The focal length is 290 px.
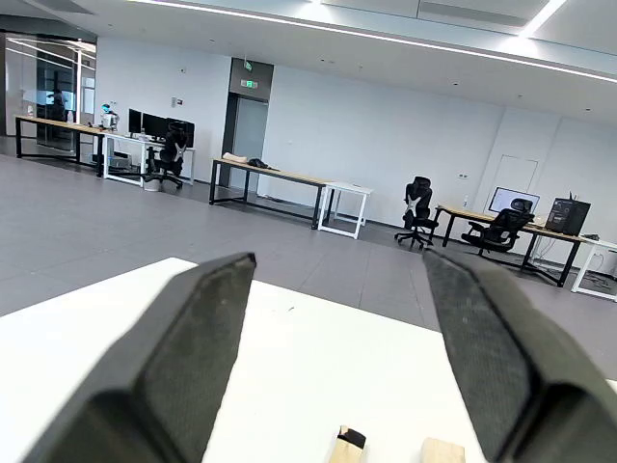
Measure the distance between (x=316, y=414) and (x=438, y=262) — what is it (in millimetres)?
287

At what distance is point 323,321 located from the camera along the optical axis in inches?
19.48

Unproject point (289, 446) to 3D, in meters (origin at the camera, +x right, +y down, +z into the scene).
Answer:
(-0.034, 0.184, 0.270)

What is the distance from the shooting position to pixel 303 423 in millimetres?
296

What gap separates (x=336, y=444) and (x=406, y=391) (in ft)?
0.472

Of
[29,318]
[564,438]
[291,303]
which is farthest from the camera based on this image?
[291,303]

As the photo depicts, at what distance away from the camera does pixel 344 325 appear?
0.496 m

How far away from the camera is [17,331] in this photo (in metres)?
0.327

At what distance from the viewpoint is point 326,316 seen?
51.1 centimetres

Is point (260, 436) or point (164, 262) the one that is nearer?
point (260, 436)

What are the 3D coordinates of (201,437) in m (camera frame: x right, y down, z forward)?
(-0.027, 0.042, 0.064)

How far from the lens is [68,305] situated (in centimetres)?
38.7

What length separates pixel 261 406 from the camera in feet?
1.003

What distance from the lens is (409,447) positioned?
0.295 meters

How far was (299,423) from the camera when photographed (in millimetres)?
295

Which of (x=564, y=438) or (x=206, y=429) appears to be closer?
(x=564, y=438)

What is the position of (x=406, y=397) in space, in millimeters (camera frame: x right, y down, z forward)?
(100, 189, 366)

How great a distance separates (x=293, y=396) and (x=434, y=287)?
29.5cm

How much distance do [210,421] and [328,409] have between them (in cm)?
29.0

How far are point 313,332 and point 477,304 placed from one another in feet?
1.358

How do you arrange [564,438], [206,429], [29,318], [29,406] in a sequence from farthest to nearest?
[29,318] → [29,406] → [206,429] → [564,438]

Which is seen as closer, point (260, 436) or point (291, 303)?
point (260, 436)

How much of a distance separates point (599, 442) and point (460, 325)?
34 mm
